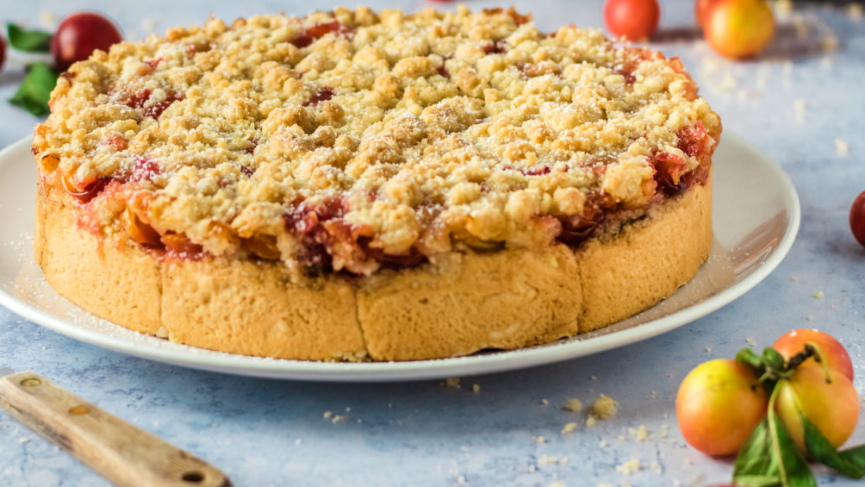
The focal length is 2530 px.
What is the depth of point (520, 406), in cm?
85.2
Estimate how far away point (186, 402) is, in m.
0.859
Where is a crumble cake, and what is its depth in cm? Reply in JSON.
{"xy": [373, 183], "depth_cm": 85.6}
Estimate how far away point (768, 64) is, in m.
1.161
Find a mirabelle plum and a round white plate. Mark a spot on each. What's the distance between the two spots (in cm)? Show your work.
Mirabelle plum: pixel (718, 405), depth ≈ 81.4 cm
Round white plate: pixel (29, 294), depth ≈ 89.2 cm
Gap across the image ≈ 23.3 cm
Depth gap = 89.2 − 81.4 = 7.8 cm
Distance = √(gap across the image² + depth gap²) = √(23.3² + 7.8²) = 24.6 cm
